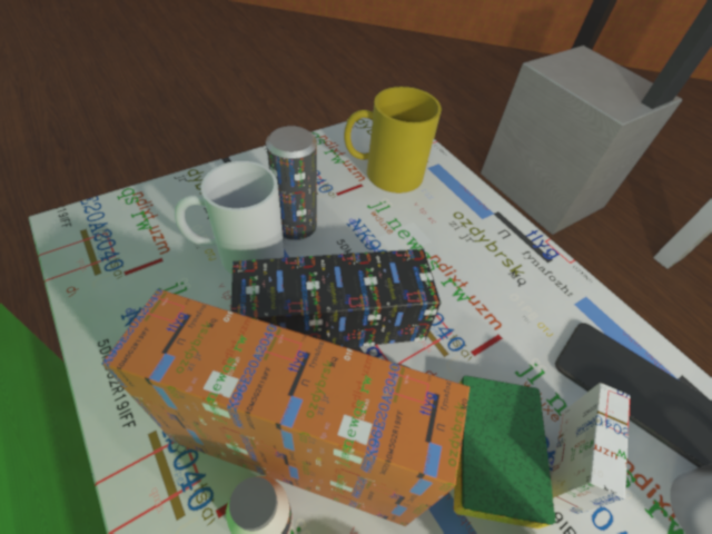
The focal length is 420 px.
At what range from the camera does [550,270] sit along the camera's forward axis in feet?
1.747

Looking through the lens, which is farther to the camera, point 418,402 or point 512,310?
point 512,310

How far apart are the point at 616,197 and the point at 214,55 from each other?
2.338 m

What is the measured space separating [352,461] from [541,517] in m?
0.191

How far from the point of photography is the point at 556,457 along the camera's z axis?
387 mm

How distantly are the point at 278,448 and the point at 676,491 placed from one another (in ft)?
1.168

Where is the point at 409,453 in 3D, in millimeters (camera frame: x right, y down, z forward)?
(30, 102, 231)

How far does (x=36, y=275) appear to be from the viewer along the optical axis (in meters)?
1.487

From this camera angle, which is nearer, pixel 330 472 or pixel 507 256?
pixel 330 472

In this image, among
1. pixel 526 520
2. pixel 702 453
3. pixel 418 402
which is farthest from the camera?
pixel 702 453

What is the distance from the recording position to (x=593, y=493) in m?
0.322

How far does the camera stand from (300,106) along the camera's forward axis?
7.412 ft

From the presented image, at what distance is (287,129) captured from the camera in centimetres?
45.2

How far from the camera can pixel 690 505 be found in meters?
0.355

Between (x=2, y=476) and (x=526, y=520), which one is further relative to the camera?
(x=2, y=476)

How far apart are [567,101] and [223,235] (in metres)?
1.498

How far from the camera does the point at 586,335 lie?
1.534 ft

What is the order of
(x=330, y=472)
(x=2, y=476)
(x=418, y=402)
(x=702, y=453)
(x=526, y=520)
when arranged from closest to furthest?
(x=418, y=402) < (x=330, y=472) < (x=526, y=520) < (x=702, y=453) < (x=2, y=476)

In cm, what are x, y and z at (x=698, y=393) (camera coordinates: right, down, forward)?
(35.1, 13.0, 43.4)

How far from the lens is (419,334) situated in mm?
445

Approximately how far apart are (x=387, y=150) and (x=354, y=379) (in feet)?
1.218

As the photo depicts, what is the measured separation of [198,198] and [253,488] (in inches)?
11.10

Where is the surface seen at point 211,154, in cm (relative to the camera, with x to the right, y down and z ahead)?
(-66.8, -52.4, 196.3)
